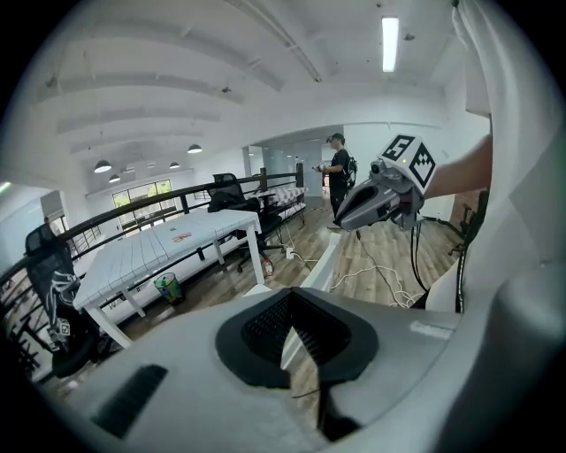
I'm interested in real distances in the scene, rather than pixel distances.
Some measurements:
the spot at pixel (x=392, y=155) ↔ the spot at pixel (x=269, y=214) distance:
1.7 metres
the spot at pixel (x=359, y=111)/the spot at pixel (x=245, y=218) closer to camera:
The spot at pixel (x=245, y=218)
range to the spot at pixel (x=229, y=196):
1.4 metres
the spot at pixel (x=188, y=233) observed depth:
0.7 metres
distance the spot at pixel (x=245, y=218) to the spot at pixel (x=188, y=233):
0.4 metres
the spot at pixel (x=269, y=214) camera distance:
1.8 metres
